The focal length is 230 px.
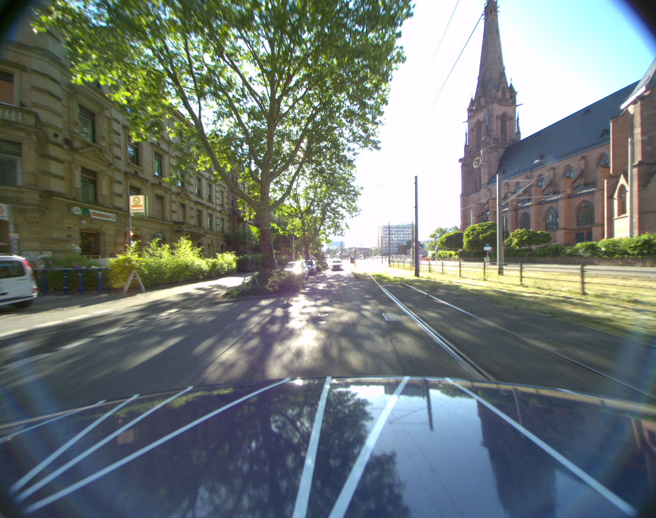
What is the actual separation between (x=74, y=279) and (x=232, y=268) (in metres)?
10.9

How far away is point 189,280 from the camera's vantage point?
49.2 ft

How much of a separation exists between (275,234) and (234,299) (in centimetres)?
2861

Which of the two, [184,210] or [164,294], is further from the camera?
[184,210]

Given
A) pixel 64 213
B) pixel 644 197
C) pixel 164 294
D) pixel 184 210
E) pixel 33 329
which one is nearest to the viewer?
pixel 33 329

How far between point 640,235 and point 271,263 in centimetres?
3487

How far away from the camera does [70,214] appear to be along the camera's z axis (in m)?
13.2

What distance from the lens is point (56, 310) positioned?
7711mm

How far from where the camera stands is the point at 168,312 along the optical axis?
23.9 feet

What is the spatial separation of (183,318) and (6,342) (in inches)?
118

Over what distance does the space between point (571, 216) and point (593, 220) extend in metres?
4.41

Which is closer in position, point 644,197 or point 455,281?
point 455,281

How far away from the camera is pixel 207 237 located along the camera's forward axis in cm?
2810

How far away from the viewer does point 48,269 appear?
12.0 m

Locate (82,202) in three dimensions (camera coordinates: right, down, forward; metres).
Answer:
(-14.73, -3.55, 13.77)

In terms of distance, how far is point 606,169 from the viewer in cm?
3130

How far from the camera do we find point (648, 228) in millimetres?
22347

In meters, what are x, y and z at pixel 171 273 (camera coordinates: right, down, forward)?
(-9.21, 0.71, 13.49)

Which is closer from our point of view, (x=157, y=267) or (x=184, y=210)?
(x=157, y=267)

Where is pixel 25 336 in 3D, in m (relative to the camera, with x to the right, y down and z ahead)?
(-6.64, 1.63, 5.04)

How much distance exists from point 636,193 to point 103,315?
47.9 metres

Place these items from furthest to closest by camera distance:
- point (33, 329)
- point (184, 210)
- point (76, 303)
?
point (184, 210) → point (76, 303) → point (33, 329)

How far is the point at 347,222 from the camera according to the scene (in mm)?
31452
